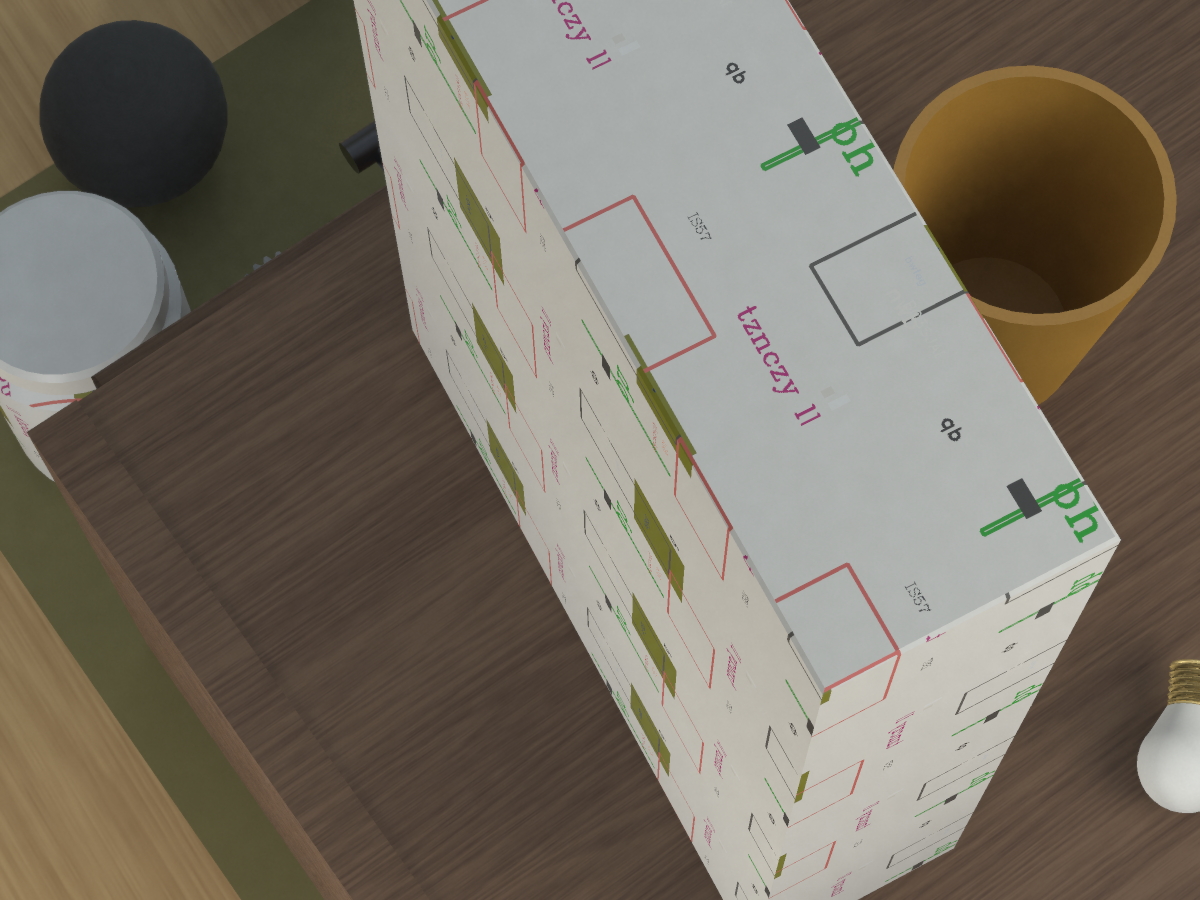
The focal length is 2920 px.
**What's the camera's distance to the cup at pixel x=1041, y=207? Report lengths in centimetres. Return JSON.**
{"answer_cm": 77.6}

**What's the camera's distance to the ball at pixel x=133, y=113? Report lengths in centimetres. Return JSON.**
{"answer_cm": 99.4}

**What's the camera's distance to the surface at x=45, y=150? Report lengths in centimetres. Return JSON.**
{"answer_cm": 105.9}

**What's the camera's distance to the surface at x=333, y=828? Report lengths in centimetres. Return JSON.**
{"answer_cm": 75.7}

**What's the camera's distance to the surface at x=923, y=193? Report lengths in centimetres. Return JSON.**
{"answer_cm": 75.1}

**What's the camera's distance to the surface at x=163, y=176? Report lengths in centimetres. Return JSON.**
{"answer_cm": 100.8}

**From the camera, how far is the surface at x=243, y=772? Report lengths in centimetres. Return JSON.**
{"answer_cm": 91.3}

